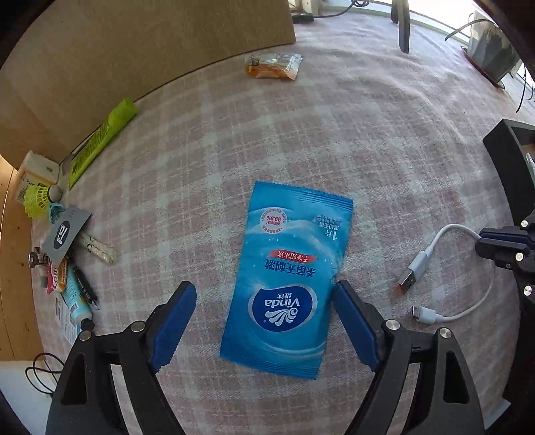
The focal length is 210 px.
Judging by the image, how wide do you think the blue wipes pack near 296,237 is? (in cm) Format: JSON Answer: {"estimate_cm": 5.8}
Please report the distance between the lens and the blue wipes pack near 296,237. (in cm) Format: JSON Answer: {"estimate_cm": 12.5}
